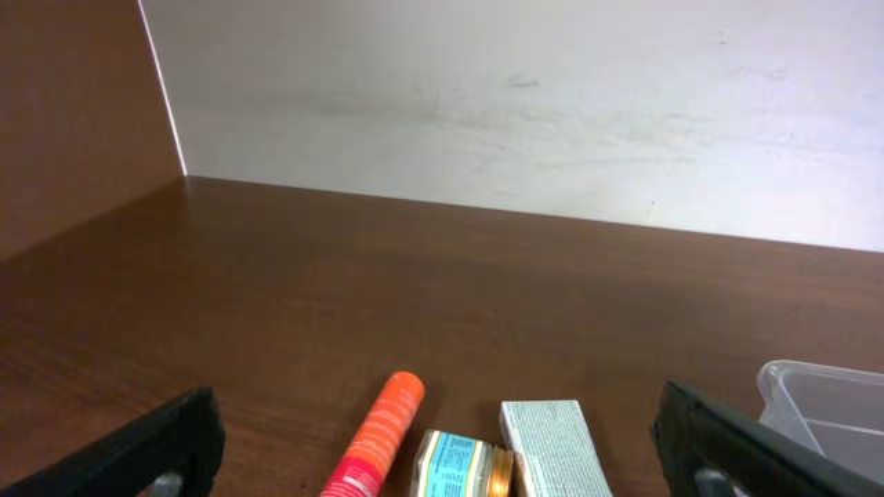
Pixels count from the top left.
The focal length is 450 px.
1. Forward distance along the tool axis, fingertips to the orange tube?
9.5 centimeters
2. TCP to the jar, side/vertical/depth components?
1.0 centimeters right; 13.7 centimeters down; 9.2 centimeters forward
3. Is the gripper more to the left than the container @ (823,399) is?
yes
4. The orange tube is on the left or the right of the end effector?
left
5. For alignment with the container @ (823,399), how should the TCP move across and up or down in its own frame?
23.7 centimeters right; 13.3 centimeters down
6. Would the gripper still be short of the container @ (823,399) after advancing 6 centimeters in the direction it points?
yes
